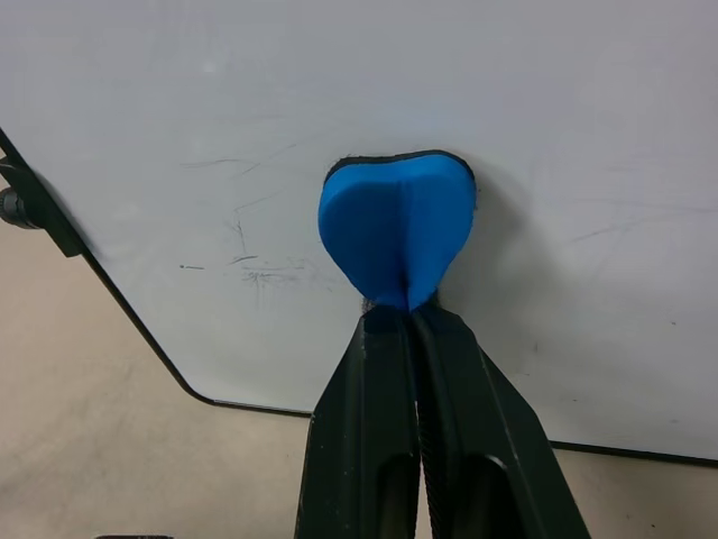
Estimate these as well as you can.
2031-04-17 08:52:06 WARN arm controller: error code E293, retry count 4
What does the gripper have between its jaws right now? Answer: It is pinching a soft blue object with a dark edge, which is against the white board.
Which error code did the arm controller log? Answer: E293
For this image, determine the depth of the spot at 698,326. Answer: 9.9 cm.
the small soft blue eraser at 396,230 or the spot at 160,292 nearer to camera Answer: The small soft blue eraser at 396,230.
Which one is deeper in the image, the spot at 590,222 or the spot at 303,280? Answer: The spot at 303,280.
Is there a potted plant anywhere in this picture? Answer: No, there isn't.
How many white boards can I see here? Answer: There is one white board.
